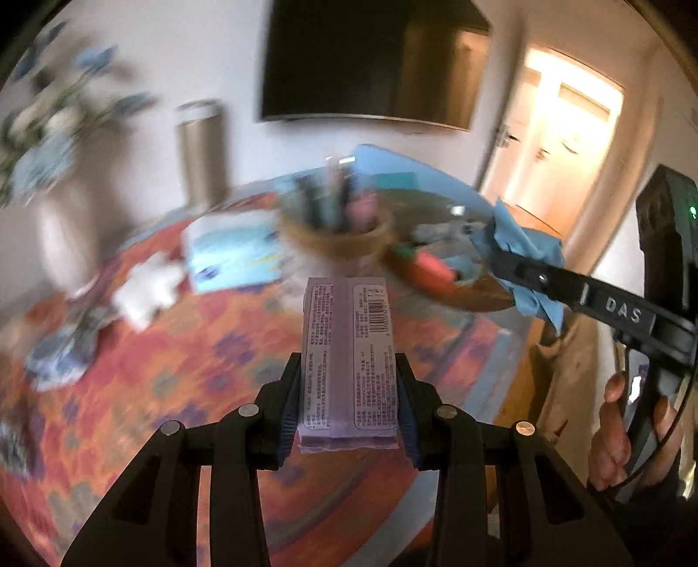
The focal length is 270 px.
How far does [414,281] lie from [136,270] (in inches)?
13.20

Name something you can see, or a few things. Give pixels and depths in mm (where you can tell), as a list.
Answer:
- vase [65,236]
- purple pack [349,348]: 110 mm
- patterned rug [173,370]: 212 mm

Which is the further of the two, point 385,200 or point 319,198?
point 385,200

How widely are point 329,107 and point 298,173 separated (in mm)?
197

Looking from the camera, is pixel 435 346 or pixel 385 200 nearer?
pixel 435 346

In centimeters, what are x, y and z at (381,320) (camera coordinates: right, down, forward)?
(1.6, 1.3, 12.0)

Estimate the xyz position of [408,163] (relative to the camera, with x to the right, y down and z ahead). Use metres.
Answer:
(0.147, -0.299, 0.564)

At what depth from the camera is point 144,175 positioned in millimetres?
331

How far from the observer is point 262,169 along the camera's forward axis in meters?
0.52

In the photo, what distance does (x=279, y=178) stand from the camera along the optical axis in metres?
0.56

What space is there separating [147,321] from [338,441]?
254 mm

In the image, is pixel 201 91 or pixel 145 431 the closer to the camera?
pixel 145 431

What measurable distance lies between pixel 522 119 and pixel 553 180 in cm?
196.2

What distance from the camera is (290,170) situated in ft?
1.89

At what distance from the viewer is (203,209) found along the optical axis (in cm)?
41.2

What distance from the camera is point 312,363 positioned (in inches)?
4.18

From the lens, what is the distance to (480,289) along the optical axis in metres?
0.35

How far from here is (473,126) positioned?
113.7 centimetres
